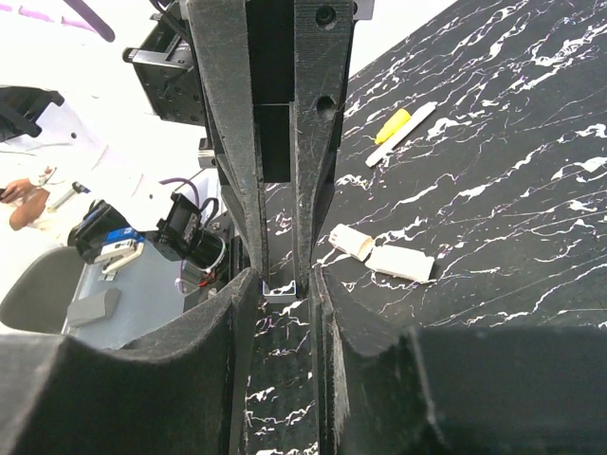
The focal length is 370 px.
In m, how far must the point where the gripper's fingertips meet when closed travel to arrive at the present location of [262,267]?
0.01

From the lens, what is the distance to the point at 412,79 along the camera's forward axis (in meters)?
0.59

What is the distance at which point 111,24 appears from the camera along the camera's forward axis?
282mm

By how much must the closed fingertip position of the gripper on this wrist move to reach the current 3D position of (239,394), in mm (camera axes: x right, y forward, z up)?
(-10, -48, -28)

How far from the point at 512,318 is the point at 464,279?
0.192 ft

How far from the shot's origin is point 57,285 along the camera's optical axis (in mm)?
1162

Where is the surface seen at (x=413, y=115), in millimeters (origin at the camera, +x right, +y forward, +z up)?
(157, 533, 166)

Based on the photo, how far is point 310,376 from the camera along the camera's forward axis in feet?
1.37

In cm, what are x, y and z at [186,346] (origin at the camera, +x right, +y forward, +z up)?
(-2.2, 6.8, -2.1)

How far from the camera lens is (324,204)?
17.2cm

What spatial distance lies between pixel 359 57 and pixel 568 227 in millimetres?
502

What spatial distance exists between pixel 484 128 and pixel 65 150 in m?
0.49

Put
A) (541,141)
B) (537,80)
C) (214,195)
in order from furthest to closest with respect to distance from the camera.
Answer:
(214,195) → (537,80) → (541,141)

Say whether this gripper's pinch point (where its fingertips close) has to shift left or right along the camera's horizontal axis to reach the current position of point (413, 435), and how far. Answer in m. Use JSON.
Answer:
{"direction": "right", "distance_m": 0.020}

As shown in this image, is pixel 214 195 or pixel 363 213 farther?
pixel 214 195

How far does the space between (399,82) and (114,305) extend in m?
0.71

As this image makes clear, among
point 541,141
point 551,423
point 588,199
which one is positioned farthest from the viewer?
point 541,141

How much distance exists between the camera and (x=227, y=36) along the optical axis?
0.454 ft

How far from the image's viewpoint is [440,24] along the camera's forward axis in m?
0.62

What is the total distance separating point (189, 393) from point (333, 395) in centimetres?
3.4

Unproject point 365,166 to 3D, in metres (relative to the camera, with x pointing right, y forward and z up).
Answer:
(0.090, 0.545, 0.094)

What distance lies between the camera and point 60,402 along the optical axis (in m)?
0.03

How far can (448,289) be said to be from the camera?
0.38 m

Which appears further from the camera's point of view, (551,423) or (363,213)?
(363,213)

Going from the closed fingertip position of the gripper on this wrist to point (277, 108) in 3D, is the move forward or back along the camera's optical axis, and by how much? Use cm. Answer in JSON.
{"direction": "forward", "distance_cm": 2.1}

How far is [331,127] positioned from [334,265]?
34.2 cm
